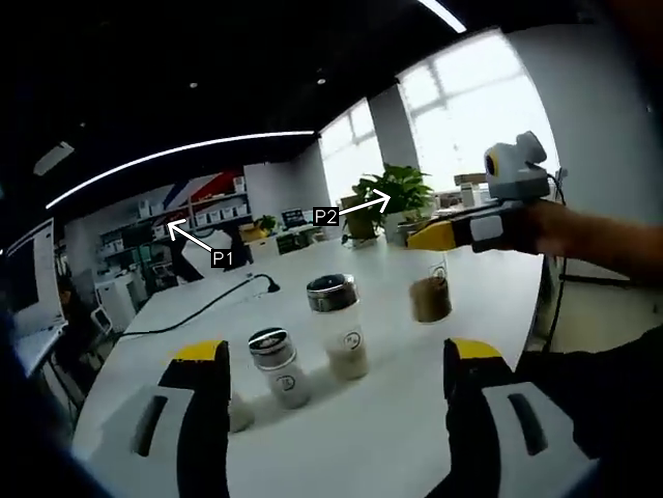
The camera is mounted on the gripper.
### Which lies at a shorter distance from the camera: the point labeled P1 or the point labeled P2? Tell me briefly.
Should be the point labeled P2.

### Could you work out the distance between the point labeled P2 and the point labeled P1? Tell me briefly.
I get 4955 millimetres.

